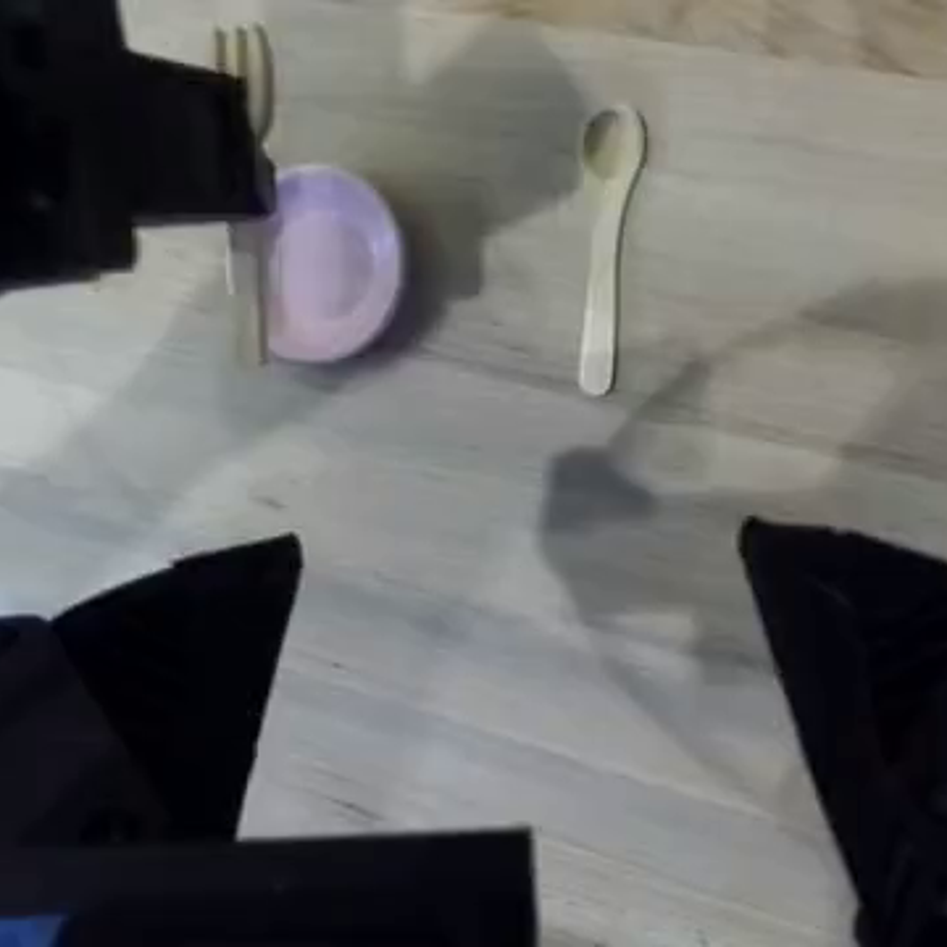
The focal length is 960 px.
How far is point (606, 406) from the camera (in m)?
0.377
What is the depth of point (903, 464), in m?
0.352
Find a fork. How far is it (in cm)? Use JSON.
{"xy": [240, 43], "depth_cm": 31.8}
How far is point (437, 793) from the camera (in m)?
0.414
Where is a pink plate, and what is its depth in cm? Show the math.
Location: (332, 232)
Opposite edges: (335, 169), (335, 359)
Apparent size = 359 - 169 = 190 px
Actual size ≈ 7.6 cm
Distance from the camera = focal length × actual size / apparent size = 960 × 7.6 / 190 = 38.4 cm
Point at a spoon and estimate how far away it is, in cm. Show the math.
Location: (614, 132)
Opposite edges: (611, 388), (614, 106)
Apparent size = √((614 - 611)² + (388 - 106)²) = 282 px
Actual size ≈ 10.6 cm
Distance from the camera = focal length × actual size / apparent size = 960 × 10.6 / 282 = 36.1 cm
